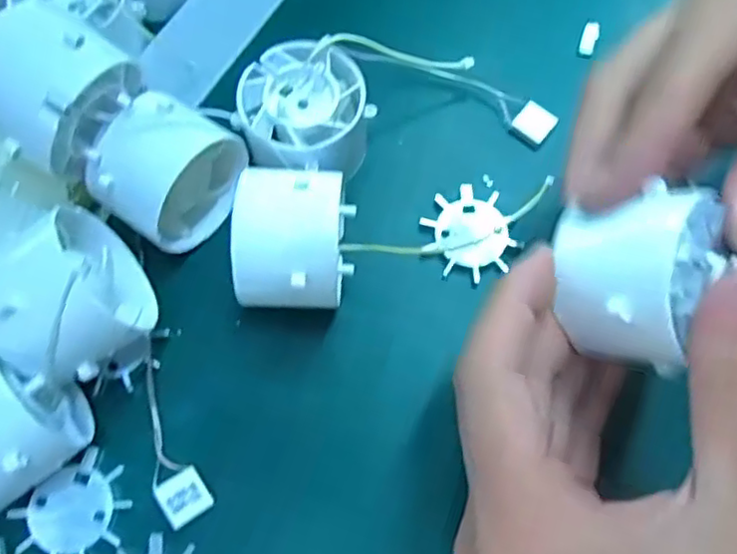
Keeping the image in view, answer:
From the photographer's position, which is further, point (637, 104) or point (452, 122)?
point (452, 122)

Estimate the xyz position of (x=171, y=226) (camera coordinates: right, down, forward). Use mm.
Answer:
(-78, -20, 252)

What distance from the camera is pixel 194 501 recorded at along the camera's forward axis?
0.223 metres

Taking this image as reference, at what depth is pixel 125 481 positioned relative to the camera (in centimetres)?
22.7

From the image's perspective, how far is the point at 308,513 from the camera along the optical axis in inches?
9.06

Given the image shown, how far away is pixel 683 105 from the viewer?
177mm

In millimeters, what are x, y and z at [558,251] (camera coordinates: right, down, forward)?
(57, -8, 190)

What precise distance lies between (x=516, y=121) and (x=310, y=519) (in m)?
0.184

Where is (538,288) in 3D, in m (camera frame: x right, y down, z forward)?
(0.048, 0.003, 0.181)

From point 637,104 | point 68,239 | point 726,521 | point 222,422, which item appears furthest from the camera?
point 222,422

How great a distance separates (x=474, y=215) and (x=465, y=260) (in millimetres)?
20

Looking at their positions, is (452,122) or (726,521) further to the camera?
(452,122)

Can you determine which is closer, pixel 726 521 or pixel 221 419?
pixel 726 521

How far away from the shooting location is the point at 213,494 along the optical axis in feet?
0.742

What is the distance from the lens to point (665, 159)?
0.181 m

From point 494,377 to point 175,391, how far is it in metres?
0.131

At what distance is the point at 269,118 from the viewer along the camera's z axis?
0.245m

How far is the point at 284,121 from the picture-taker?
244 mm

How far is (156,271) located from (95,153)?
0.166 ft

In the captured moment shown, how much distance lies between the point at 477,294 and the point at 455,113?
8.7cm

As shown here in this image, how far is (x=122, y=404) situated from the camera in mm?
240

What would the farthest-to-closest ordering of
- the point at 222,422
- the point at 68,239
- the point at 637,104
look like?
the point at 222,422, the point at 68,239, the point at 637,104

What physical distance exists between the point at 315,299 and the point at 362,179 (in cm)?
6.7
